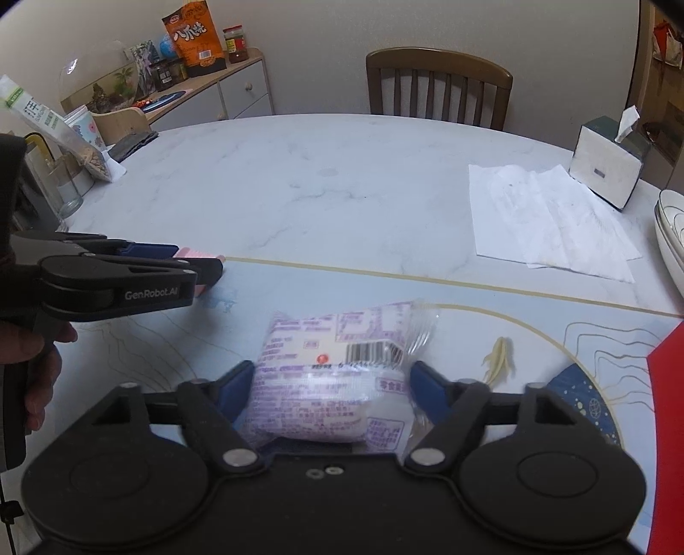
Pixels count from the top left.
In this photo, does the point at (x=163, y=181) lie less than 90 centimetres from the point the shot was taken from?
Yep.
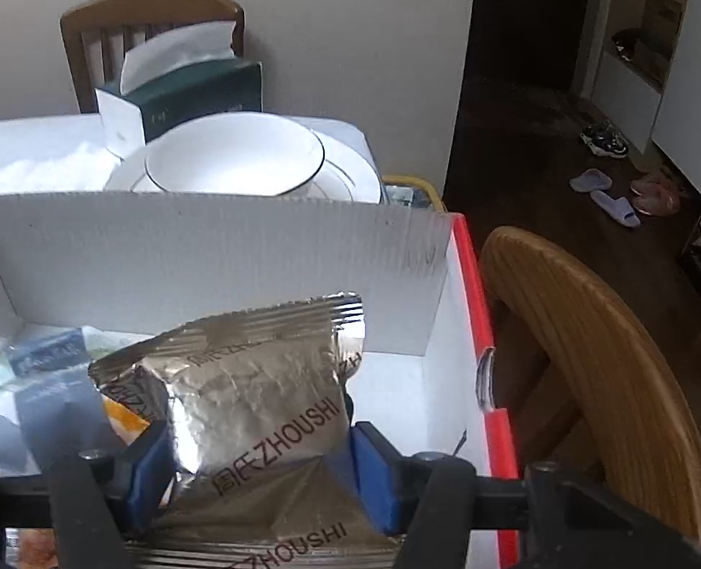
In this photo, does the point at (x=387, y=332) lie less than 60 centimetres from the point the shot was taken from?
Yep.
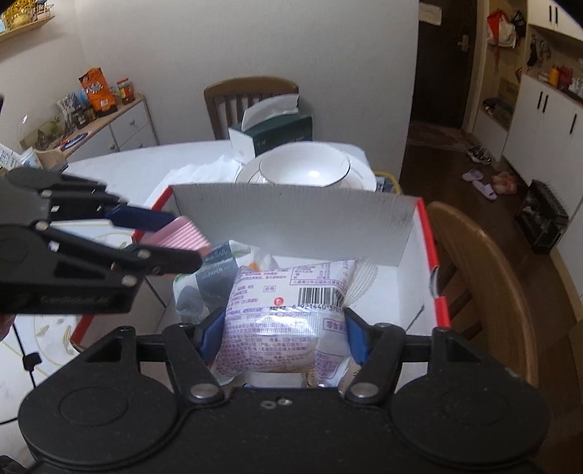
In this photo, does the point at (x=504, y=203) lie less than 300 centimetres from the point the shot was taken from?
Yep.
